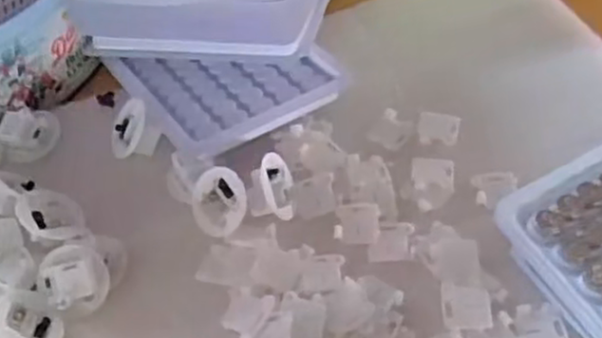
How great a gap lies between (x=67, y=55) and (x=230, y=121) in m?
0.115

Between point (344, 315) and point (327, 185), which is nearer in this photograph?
point (344, 315)

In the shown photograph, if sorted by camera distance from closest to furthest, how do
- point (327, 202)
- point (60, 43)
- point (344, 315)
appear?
1. point (344, 315)
2. point (327, 202)
3. point (60, 43)

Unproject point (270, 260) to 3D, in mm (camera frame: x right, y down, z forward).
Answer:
(-14, 42, 334)

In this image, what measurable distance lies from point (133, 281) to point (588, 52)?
270 millimetres

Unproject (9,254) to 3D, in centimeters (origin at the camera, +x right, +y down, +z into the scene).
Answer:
(-13.6, 4.0, 33.5)

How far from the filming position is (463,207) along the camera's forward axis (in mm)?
352

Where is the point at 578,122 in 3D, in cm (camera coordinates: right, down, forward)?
(14.1, -2.4, 38.3)

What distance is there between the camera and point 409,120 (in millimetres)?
388

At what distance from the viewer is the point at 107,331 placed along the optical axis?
328 mm

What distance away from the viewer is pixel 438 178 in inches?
14.26

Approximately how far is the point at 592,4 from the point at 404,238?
0.212 meters

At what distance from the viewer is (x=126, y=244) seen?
0.355 meters

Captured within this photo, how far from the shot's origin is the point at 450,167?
0.366 m

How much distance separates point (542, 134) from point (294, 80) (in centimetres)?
12.9

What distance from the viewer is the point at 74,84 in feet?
1.388

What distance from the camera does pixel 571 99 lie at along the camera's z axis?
1.284 ft

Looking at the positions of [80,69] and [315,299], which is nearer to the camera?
[315,299]

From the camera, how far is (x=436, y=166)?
1.206 feet

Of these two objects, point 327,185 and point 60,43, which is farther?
point 60,43

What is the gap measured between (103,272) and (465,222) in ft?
0.555

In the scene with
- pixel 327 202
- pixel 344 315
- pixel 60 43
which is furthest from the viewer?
pixel 60 43

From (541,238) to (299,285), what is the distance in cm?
10.5
